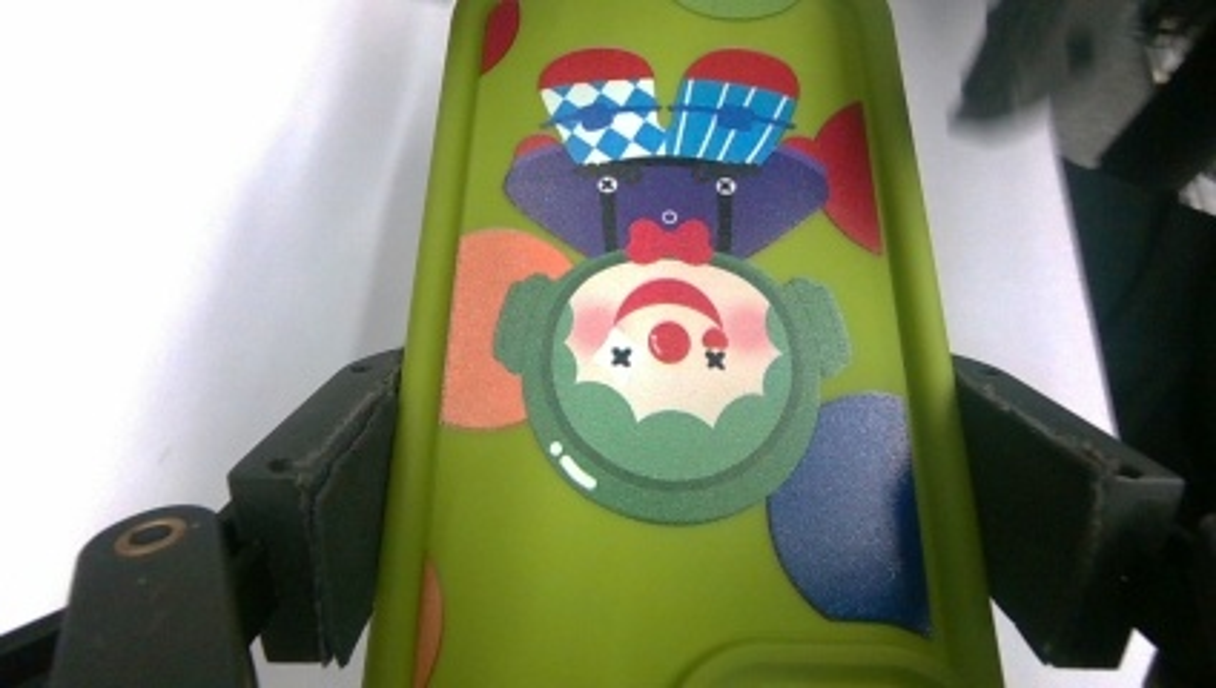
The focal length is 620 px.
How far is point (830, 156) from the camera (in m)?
0.08
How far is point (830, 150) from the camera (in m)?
0.08
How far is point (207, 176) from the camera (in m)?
0.18
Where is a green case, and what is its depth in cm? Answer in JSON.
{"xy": [678, 520], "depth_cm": 6.6}
